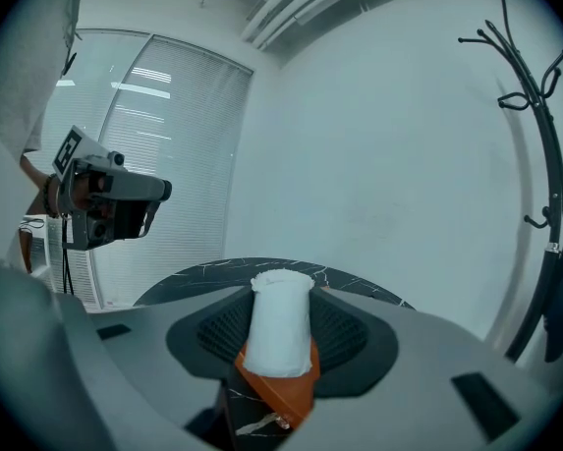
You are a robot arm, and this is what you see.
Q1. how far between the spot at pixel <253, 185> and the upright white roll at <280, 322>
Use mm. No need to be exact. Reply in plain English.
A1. Around 1320mm.

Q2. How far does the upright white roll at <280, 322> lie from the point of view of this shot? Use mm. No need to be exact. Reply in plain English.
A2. It's 83mm away.

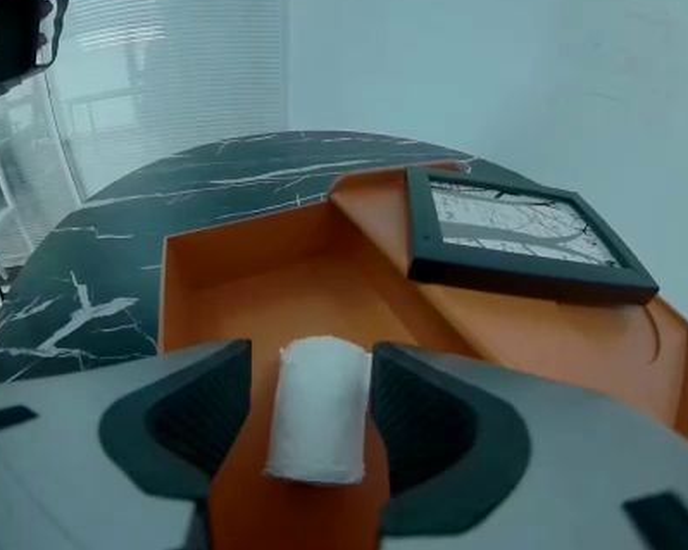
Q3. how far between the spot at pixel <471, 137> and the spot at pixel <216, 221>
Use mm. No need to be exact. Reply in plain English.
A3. Around 615mm.

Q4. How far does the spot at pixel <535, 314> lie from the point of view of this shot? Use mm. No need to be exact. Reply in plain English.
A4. It's 108mm away.

